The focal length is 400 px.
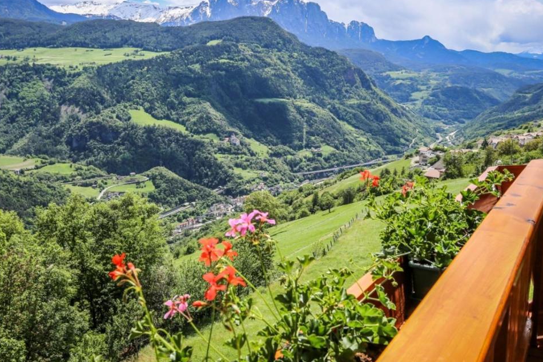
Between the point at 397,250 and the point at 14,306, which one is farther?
the point at 14,306

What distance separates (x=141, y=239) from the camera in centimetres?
2473

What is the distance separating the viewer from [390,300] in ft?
6.85

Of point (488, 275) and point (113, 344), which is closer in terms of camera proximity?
point (488, 275)

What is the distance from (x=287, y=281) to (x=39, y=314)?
20021mm

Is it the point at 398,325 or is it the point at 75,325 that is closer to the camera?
the point at 398,325

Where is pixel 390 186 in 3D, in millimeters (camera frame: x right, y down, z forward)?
(990, 48, 3304)

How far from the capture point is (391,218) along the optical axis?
250 cm

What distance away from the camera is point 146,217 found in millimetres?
28017

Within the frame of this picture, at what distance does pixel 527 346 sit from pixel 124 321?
21869mm

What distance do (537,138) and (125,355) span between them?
39.8m

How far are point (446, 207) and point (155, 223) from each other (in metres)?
26.0

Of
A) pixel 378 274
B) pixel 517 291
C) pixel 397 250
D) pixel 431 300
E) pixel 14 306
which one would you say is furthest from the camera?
pixel 14 306

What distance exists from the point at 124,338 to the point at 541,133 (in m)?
51.3

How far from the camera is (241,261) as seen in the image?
25915 millimetres

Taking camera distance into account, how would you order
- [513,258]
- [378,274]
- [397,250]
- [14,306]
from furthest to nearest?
[14,306]
[397,250]
[378,274]
[513,258]

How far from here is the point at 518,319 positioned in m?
1.74

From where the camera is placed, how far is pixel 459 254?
1.33 meters

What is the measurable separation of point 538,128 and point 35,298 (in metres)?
86.7

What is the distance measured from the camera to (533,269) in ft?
8.99

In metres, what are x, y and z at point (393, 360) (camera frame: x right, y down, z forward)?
(0.24, 0.35, 0.81)

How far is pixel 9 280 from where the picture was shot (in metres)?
17.5

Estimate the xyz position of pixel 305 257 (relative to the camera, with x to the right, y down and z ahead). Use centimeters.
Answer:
(12, 27, 146)
